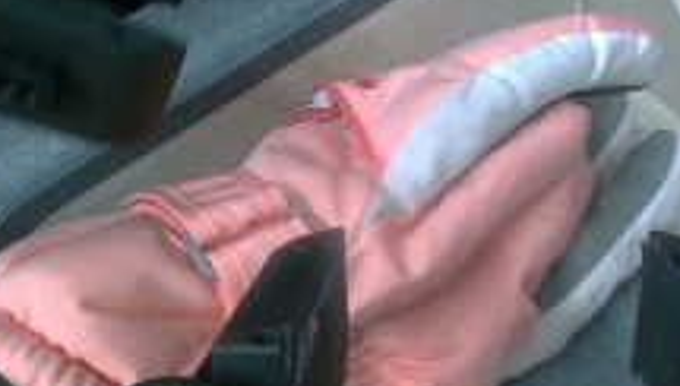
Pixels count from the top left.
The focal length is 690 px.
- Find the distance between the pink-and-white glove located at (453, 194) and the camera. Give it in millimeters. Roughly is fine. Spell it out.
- one hundred seventy millimetres
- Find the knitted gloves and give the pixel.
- no knitted gloves visible
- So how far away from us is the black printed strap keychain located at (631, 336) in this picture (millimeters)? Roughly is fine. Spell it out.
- no black printed strap keychain in this image
